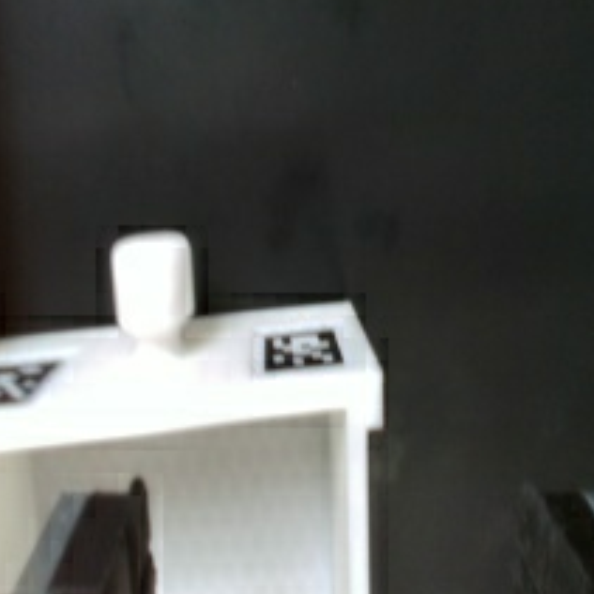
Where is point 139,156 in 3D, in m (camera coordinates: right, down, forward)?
(-0.049, -0.025, 0.139)

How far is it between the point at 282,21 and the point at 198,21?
2.6 cm

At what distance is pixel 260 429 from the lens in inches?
6.07

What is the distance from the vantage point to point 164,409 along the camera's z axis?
0.102 meters

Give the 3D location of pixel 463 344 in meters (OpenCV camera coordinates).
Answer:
(0.058, 0.009, 0.155)

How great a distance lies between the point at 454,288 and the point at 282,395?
76 millimetres

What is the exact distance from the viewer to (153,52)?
135 mm

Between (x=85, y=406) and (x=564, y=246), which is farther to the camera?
(x=564, y=246)

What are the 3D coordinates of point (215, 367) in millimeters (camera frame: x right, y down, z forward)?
(-21, 10, 115)

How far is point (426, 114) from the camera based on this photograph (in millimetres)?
143

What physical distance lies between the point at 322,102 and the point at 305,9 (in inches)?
0.65

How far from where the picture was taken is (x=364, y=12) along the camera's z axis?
0.450 ft

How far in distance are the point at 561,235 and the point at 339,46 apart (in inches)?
3.33

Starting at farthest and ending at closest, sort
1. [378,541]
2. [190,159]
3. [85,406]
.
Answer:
[378,541]
[190,159]
[85,406]

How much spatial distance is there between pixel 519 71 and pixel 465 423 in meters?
0.069

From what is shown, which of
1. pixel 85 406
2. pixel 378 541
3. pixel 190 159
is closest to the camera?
pixel 85 406

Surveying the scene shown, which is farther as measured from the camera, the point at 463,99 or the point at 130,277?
the point at 463,99

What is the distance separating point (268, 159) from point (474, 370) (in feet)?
0.272

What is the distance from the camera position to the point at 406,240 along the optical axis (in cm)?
14.8

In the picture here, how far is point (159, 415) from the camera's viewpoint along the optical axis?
102 mm

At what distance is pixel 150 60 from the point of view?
136 mm

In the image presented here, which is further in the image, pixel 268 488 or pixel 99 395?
pixel 268 488

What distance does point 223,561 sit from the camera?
0.160 m
